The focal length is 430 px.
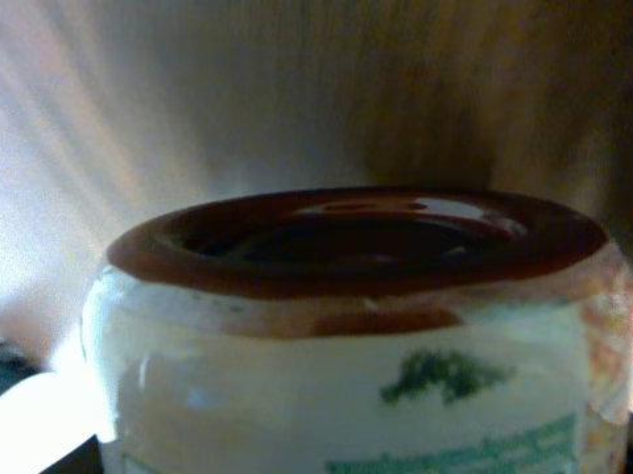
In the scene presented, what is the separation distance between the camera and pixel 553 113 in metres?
0.062

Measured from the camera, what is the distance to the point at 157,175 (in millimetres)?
124

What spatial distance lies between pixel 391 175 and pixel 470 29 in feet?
0.103

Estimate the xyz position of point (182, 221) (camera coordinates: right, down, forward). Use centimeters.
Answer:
(-3.0, -0.3, 9.9)

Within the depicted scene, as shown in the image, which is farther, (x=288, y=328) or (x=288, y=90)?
(x=288, y=90)

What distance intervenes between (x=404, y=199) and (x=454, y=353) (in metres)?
0.046

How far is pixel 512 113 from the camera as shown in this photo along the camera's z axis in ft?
0.215

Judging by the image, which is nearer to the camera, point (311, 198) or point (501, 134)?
point (501, 134)

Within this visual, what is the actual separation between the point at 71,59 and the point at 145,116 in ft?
0.072

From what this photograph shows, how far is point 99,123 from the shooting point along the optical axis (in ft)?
0.396

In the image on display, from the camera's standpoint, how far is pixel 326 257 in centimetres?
9.3

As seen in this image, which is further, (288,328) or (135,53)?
(135,53)

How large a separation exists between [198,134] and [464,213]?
0.213ft

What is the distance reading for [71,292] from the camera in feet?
0.771

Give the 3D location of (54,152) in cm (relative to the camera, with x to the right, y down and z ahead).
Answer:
(-8.3, -2.7, 14.3)

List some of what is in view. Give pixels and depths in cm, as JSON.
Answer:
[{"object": "jar", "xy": [356, 331], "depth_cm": 4.4}]

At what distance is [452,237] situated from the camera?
83mm

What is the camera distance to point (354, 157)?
0.284 ft
